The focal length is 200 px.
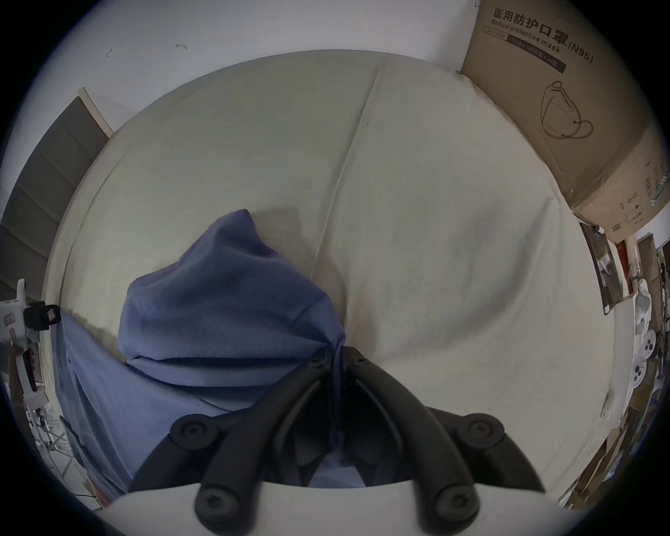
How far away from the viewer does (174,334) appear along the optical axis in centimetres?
10.0

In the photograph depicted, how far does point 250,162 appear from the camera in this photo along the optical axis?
15.7 centimetres

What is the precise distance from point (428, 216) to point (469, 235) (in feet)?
0.120

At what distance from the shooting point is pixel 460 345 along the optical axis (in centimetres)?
10.4

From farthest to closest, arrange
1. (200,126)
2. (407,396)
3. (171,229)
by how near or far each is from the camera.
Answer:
(200,126) → (171,229) → (407,396)

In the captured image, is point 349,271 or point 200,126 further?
point 200,126

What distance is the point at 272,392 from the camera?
6.4 centimetres

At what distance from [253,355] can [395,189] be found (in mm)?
152

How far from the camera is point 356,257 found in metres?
0.124

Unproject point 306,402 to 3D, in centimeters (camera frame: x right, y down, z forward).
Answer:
(-1.1, 5.1, 6.4)

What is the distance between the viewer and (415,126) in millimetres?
177

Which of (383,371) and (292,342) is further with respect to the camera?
(292,342)

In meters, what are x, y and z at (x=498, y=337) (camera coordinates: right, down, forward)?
(0.116, 0.049, 0.104)

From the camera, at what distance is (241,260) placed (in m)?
0.112

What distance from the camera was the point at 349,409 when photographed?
78 mm

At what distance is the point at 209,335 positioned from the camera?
10.3 centimetres

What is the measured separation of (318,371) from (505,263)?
6.25 inches

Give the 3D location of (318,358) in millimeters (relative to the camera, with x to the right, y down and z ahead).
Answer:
(-8, 45, 91)

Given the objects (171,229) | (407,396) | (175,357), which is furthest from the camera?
(171,229)

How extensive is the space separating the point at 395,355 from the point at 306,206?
0.376ft

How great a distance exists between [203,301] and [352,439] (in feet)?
0.382

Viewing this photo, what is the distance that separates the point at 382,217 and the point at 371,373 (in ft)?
0.331
